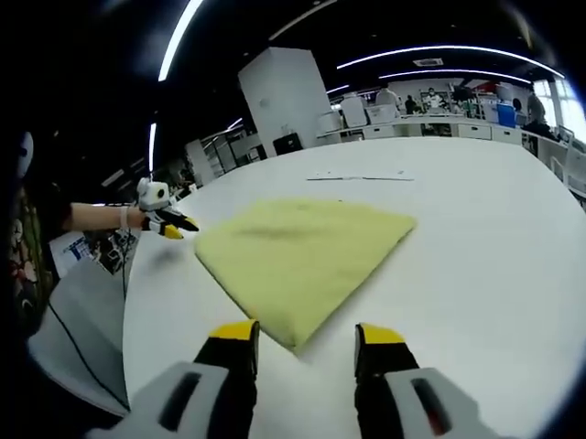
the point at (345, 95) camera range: 192.3 centimetres.
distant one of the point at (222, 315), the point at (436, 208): The point at (436, 208).
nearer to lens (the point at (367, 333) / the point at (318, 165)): The point at (367, 333).
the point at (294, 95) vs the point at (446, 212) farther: The point at (294, 95).
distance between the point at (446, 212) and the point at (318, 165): 52.1 centimetres.
